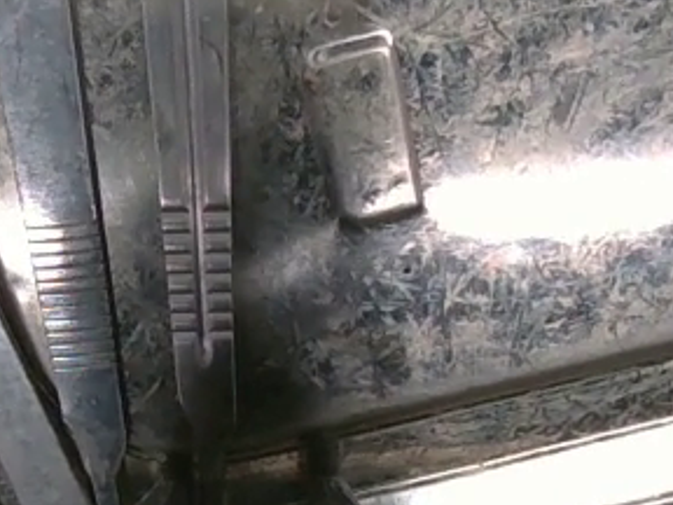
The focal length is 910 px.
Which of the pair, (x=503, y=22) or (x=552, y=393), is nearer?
(x=503, y=22)

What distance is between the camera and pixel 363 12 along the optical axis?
119mm

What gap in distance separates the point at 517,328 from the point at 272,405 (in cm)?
3.9

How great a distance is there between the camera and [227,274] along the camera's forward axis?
0.424 feet

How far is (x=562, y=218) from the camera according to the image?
132mm

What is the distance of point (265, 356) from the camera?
0.136m

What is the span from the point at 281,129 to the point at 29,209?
36 mm

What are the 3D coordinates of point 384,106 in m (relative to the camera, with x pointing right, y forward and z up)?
(0.006, 0.123, 0.019)

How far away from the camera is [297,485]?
5.76 inches

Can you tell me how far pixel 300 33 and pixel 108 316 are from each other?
1.89 inches

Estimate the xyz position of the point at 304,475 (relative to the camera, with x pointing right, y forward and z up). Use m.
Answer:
(-0.005, 0.146, -0.036)

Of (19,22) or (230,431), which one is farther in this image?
(230,431)

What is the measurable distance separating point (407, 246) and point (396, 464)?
0.038 meters

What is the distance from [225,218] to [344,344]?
0.088 ft

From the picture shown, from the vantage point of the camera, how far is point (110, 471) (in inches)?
5.53

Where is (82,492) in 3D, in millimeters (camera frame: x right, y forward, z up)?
(-41, 142, -38)

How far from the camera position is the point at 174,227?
0.413 ft

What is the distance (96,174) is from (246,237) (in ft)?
0.072

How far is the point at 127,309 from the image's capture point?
131 millimetres

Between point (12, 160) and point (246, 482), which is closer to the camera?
point (12, 160)

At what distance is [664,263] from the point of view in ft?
0.447
